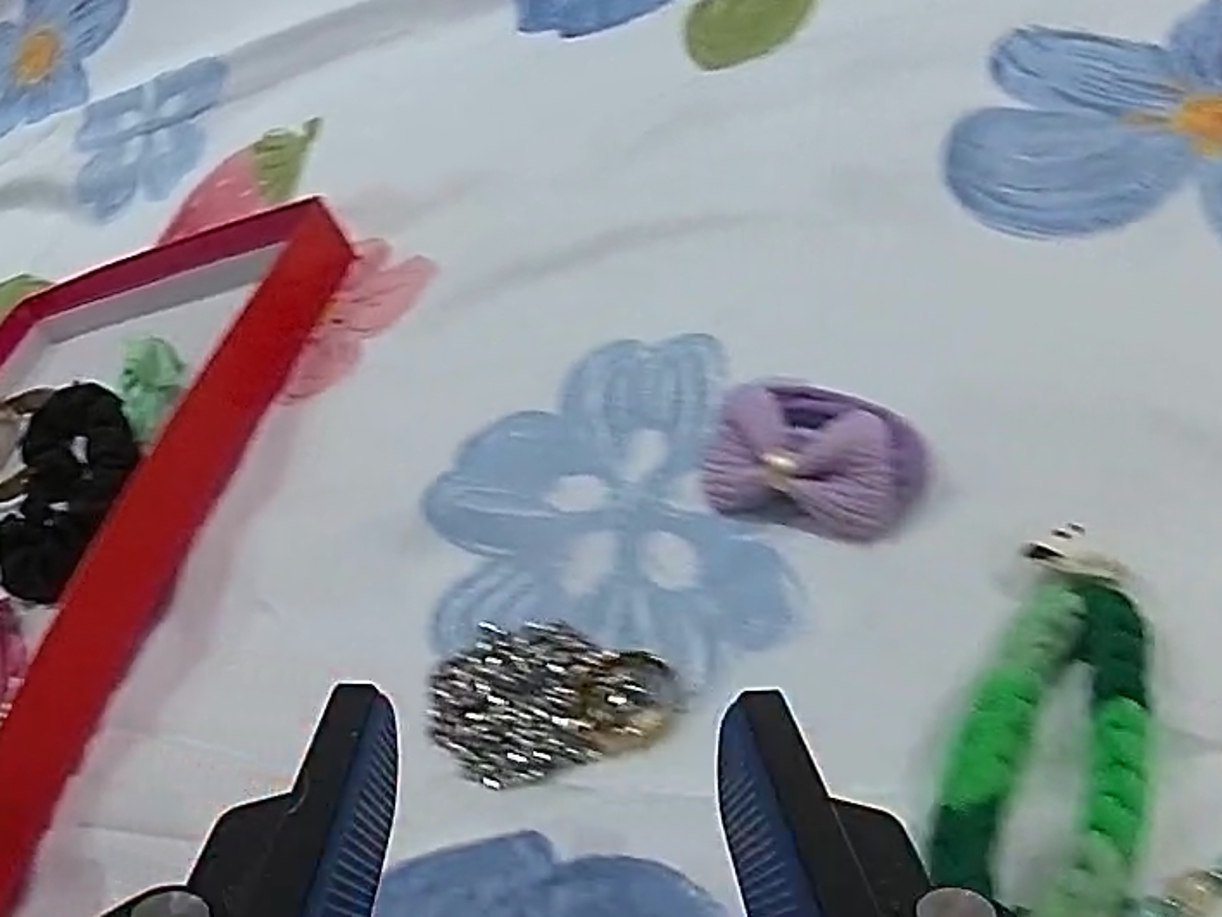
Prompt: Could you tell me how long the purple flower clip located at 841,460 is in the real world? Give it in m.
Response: 0.050 metres

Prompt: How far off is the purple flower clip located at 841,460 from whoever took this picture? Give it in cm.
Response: 22.0 centimetres

